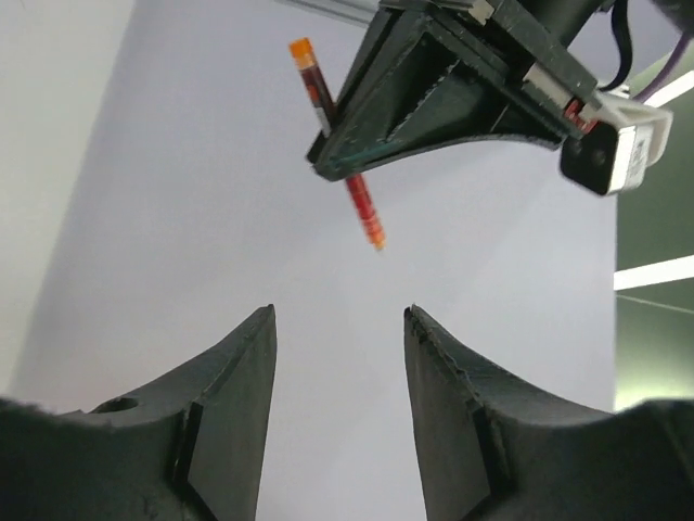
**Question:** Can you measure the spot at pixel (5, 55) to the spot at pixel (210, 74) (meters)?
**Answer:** 0.359 m.

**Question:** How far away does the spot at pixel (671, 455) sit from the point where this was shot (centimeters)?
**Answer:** 3.2 cm.

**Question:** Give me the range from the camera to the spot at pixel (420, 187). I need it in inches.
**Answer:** 32.2 in.

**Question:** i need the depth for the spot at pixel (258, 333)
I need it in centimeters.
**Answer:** 11.4 cm.

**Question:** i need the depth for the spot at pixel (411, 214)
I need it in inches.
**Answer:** 31.6 in.

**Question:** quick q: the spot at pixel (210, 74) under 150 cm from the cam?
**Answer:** Yes.

